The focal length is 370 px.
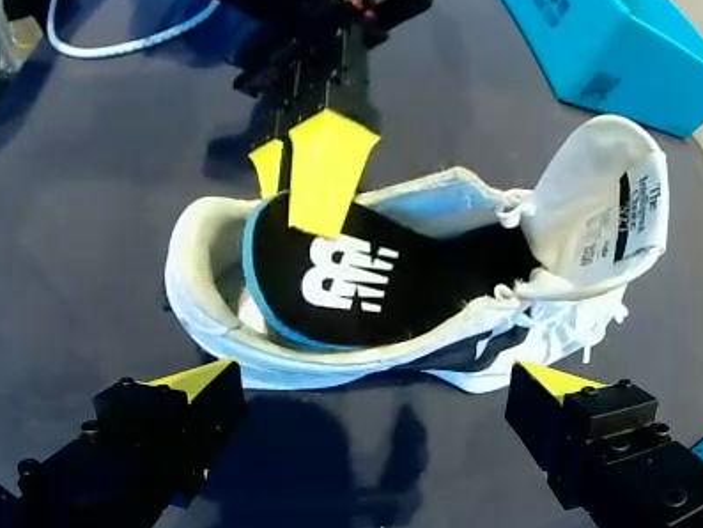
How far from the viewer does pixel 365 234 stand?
0.520 ft

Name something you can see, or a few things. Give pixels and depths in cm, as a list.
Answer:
- black insole (353, 270): 15.3 cm

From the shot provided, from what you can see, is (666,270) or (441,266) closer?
(441,266)

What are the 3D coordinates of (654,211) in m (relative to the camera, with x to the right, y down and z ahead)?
(0.096, -0.014, 0.090)

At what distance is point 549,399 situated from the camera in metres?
0.082

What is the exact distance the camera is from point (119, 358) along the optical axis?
0.663 ft

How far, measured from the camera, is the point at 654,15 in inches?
14.63

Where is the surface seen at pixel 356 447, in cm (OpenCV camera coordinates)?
(0.2, 11.1, 20.7)

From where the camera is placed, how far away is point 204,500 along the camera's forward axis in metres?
0.182

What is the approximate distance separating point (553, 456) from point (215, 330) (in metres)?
0.115

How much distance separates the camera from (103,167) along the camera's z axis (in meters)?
0.243

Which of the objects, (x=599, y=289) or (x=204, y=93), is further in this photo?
(x=204, y=93)

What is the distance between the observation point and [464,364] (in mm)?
180

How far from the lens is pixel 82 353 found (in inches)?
7.77

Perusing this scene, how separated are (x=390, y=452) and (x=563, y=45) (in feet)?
1.423

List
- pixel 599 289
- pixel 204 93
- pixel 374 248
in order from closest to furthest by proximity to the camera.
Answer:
pixel 599 289 → pixel 374 248 → pixel 204 93

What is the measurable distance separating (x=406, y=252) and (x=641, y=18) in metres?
0.692

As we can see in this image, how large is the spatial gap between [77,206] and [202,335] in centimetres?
19.7
